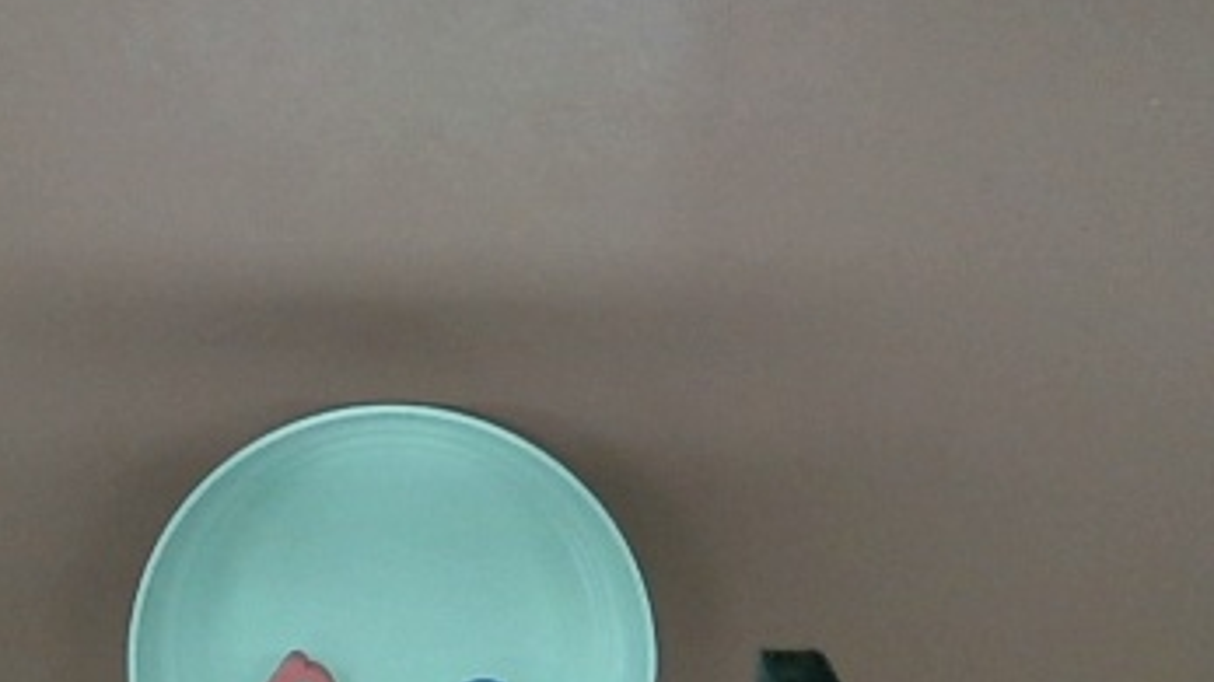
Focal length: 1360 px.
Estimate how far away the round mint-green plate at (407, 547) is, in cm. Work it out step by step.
True size ≈ 19.7 cm
Edges: (131, 662), (655, 662)
Size in the image = 655 - 131 = 524 px
Depth = focal length · true size / size in the image = 1360 · 19.7 / 524 = 51.1 cm
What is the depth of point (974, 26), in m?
0.52
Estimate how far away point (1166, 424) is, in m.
0.53
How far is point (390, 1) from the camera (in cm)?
52.1
